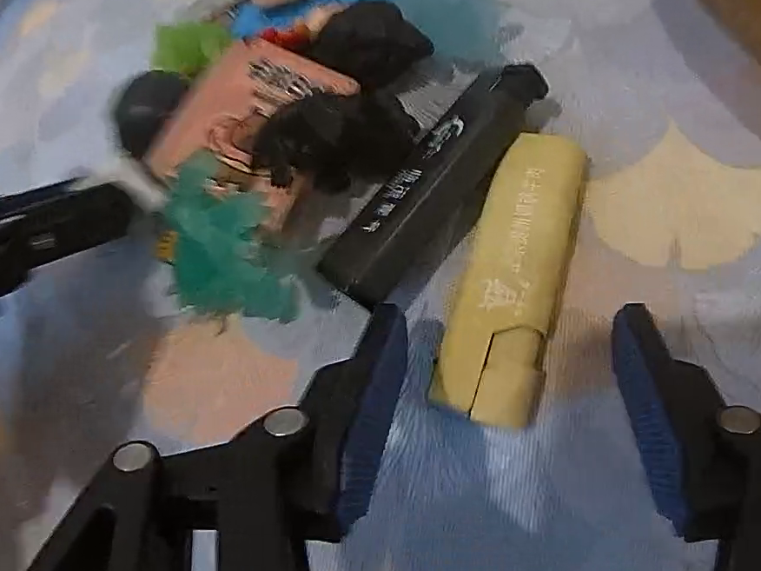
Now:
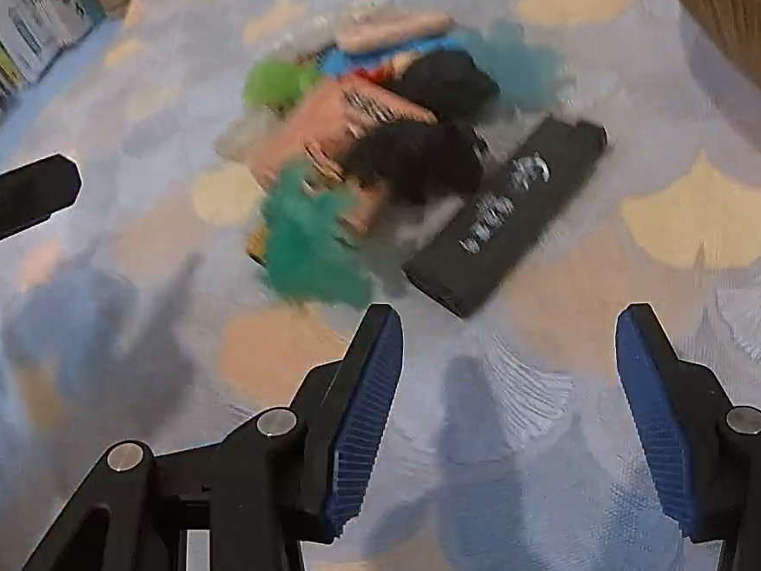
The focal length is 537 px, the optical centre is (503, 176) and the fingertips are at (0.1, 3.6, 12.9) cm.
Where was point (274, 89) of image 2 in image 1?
[183, 54]
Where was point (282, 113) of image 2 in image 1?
[191, 83]
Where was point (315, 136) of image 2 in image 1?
[219, 118]
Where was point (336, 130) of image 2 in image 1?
[243, 110]
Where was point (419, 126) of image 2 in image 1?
[337, 101]
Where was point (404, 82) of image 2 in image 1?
[321, 43]
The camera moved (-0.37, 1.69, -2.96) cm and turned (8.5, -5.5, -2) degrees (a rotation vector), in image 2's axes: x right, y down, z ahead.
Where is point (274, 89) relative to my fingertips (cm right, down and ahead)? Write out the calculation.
Match in image 1: (183, 54)
Lens distortion: too large to triangulate
Depth by eye: about 22.1 cm
Right of the camera: about -10.2 cm
Down from the camera: about -3.9 cm
Offset = (right, down, depth) - fingertips = (-10.2, -3.9, 22.1) - (0.1, 3.6, 12.9) = (-10.3, -7.5, 9.2) cm
Would the fingertips close on that exact spot? no
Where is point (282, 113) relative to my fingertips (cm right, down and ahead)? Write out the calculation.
Match in image 1: (191, 83)
Lens distortion: too large to triangulate
Depth by eye: about 22.5 cm
Right of the camera: about -9.9 cm
Down from the camera: about -2.8 cm
Offset = (right, down, depth) - fingertips = (-9.9, -2.8, 22.5) - (0.1, 3.6, 12.9) = (-10.0, -6.4, 9.6) cm
Would the fingertips close on that exact spot? no
